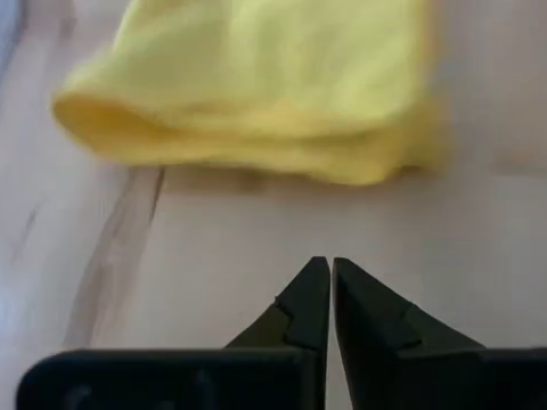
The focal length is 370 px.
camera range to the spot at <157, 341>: 13 centimetres
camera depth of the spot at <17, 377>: 14 centimetres
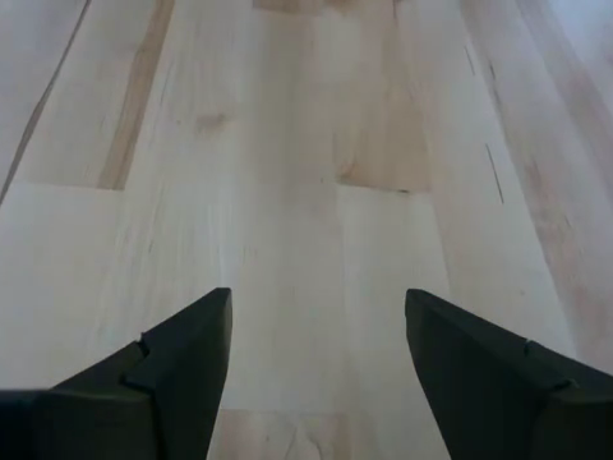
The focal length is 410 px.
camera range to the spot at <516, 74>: 25 centimetres
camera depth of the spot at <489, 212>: 19 centimetres
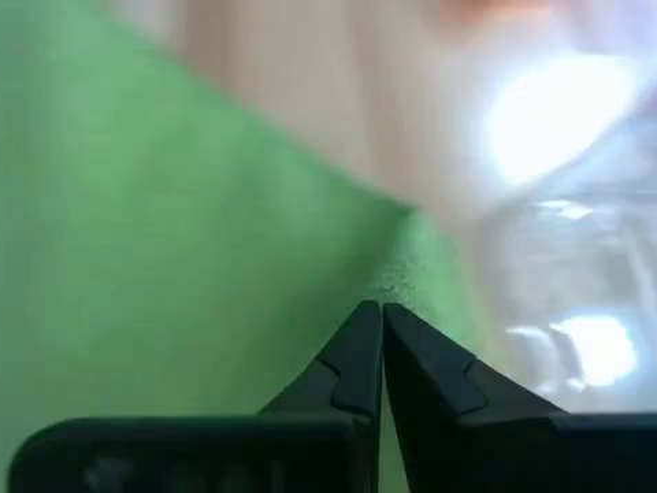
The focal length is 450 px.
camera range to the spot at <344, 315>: 15 centimetres
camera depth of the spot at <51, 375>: 12 centimetres
